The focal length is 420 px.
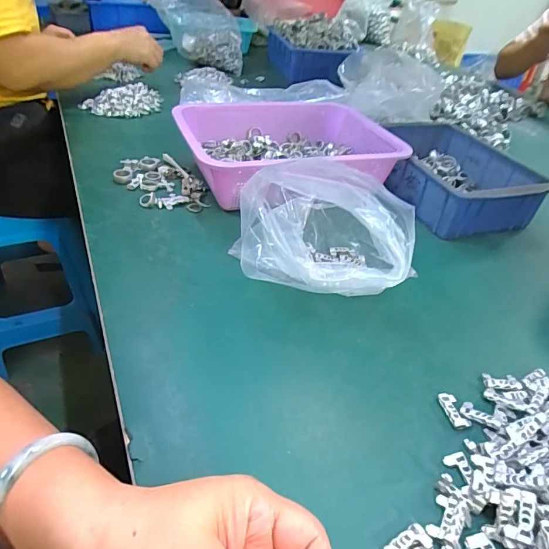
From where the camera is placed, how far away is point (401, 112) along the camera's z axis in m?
0.728

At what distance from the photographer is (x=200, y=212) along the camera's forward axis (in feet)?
1.797

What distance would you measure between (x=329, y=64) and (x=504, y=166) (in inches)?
25.33

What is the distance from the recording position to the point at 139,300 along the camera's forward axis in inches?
16.05

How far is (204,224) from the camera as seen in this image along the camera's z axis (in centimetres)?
52.8

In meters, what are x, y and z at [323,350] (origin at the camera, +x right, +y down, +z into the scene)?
(0.045, 0.070, 0.387)

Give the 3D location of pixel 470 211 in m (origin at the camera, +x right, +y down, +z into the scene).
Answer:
(0.249, -0.080, 0.535)

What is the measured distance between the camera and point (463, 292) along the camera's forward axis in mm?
479

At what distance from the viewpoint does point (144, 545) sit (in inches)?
6.87

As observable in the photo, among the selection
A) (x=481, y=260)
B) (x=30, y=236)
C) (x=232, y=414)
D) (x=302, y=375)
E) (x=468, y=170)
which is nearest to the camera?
(x=232, y=414)

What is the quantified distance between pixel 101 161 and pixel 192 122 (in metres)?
0.151

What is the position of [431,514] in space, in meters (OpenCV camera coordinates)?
(0.104, 0.159, 0.279)

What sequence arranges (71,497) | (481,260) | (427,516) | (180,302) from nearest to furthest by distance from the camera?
(71,497) < (427,516) < (180,302) < (481,260)

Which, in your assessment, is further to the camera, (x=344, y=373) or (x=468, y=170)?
(x=468, y=170)

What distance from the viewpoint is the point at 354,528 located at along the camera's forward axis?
26.8cm

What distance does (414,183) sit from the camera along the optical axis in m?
0.595

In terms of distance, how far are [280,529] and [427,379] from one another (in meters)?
0.224

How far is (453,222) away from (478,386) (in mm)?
247

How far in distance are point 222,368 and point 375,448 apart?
0.139 m

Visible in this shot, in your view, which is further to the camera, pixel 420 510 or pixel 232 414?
pixel 232 414

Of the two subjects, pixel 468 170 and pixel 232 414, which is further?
pixel 468 170

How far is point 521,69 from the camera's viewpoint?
3.781ft

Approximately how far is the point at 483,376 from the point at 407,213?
161mm
